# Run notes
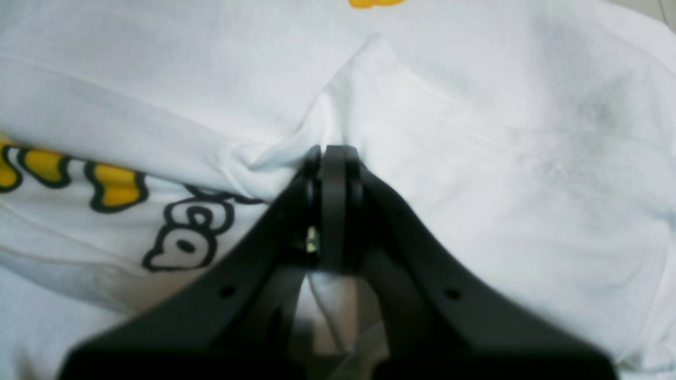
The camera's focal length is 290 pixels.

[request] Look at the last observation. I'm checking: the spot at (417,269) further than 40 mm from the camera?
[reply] yep
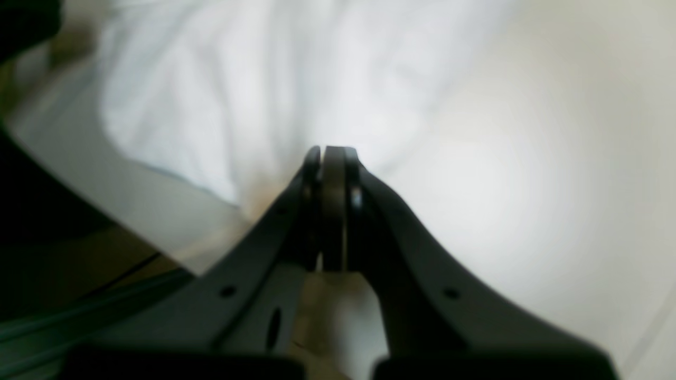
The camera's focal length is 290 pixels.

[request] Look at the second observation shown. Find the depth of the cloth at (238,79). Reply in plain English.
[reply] The camera is separated from the cloth at (238,79) by 187 mm.
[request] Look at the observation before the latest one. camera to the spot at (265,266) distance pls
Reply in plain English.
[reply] Along the camera's viewing axis, the spot at (265,266) is 66 mm out.
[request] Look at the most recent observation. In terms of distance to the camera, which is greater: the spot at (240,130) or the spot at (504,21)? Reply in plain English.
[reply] Of the spot at (240,130) and the spot at (504,21), the one with the larger depth is the spot at (240,130).
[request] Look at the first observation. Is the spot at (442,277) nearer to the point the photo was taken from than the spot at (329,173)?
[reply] yep
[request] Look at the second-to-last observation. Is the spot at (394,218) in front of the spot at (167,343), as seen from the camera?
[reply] nope
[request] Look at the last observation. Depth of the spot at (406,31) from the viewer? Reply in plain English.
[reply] As far as I can tell, the spot at (406,31) is 164 mm from the camera.
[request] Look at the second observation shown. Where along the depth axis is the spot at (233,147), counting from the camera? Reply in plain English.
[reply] The spot at (233,147) lies at roughly 189 mm from the camera.
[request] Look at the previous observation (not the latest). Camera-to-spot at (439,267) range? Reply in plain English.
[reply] The estimated depth of the spot at (439,267) from the camera is 65 mm.
